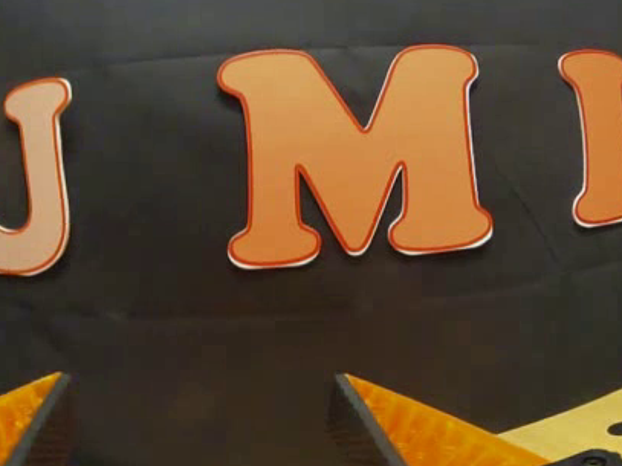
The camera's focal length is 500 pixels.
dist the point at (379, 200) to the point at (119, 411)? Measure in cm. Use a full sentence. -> The vector from the point at (379, 200) to the point at (119, 411) has a length of 51 centimetres.
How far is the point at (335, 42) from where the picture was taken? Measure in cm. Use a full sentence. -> In this image, the depth of the point at (335, 42) is roughly 67 centimetres.
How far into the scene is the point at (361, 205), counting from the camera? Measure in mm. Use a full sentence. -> Along the camera's viewing axis, the point at (361, 205) is 671 millimetres out.
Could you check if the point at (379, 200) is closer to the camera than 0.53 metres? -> nope
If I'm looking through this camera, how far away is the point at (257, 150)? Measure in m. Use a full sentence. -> The camera is separated from the point at (257, 150) by 0.65 metres.
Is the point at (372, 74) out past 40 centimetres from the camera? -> yep
